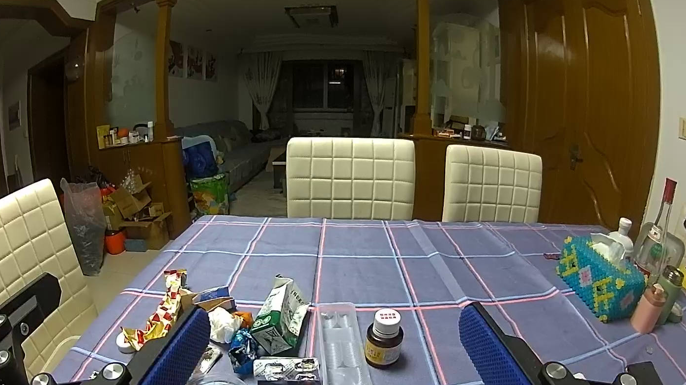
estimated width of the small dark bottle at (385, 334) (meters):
0.04
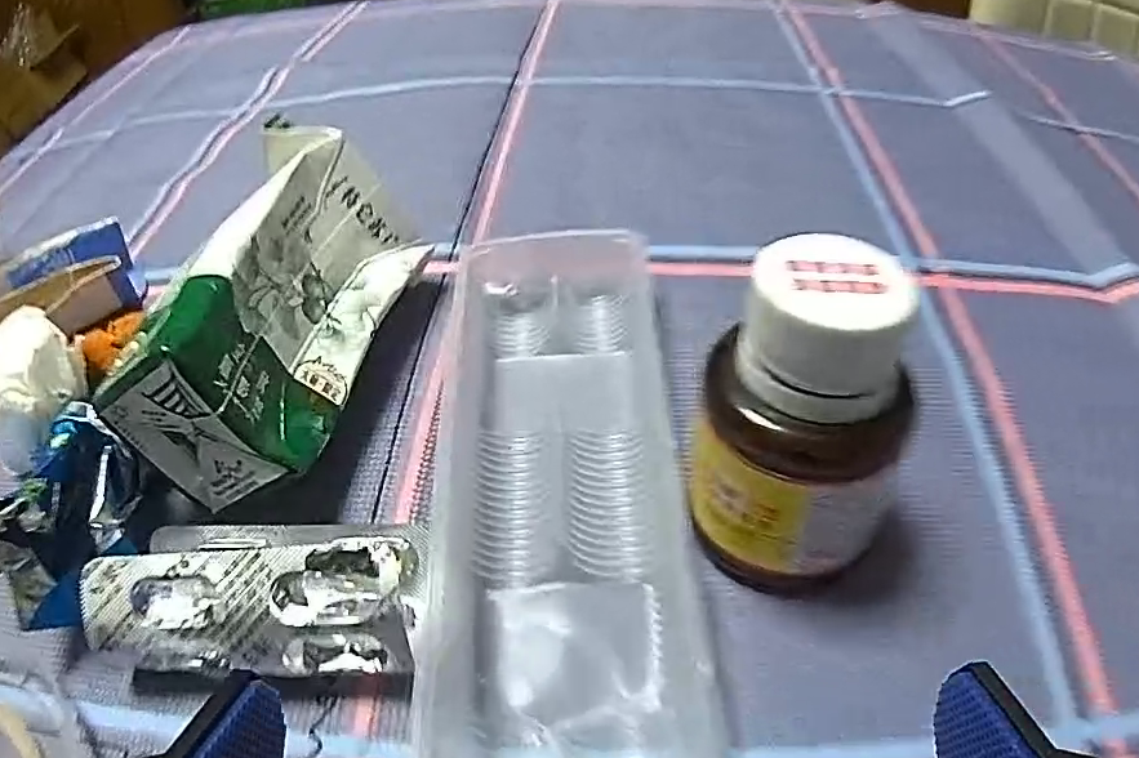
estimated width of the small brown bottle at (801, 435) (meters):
0.04
